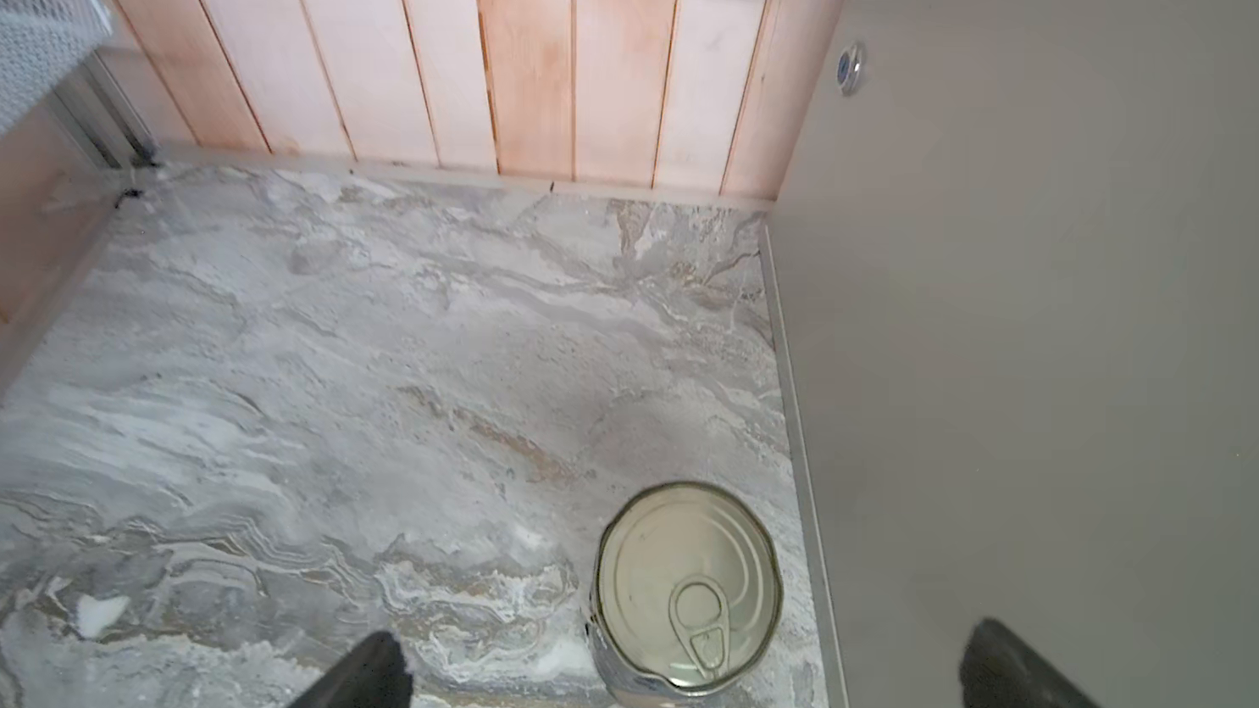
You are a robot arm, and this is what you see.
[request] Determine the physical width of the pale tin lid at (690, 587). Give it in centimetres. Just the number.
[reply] 7.2
